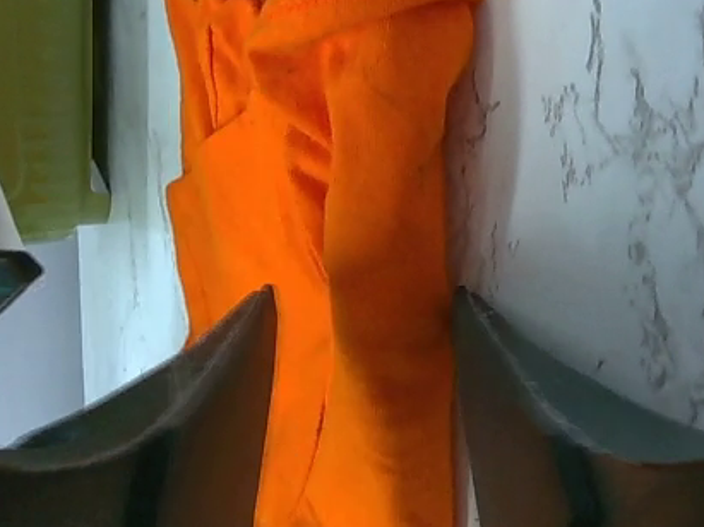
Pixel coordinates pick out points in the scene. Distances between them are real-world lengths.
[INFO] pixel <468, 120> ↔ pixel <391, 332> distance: 5.1 centimetres
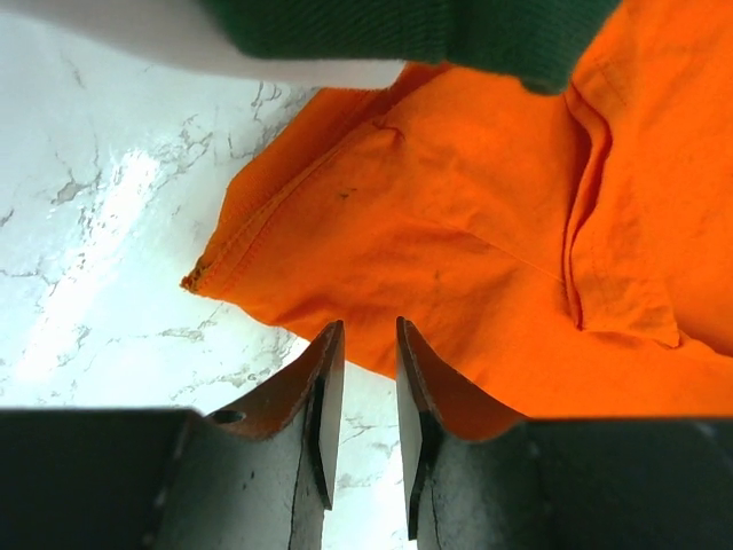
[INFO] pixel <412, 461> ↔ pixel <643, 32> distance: 23.0 centimetres
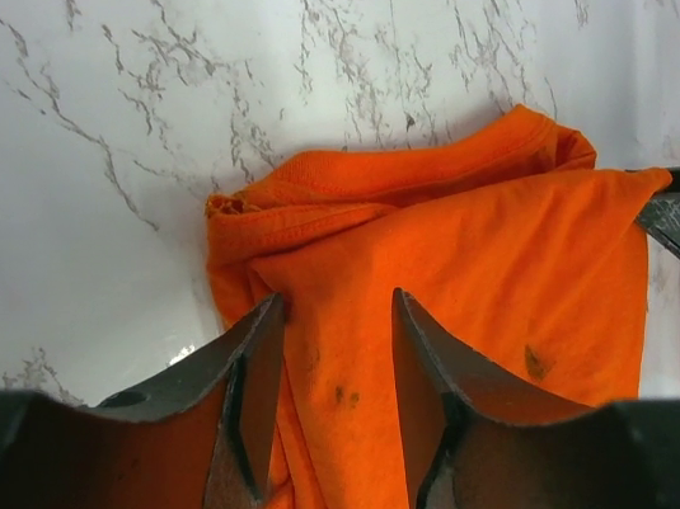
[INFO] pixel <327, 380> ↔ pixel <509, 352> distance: 10.8 centimetres
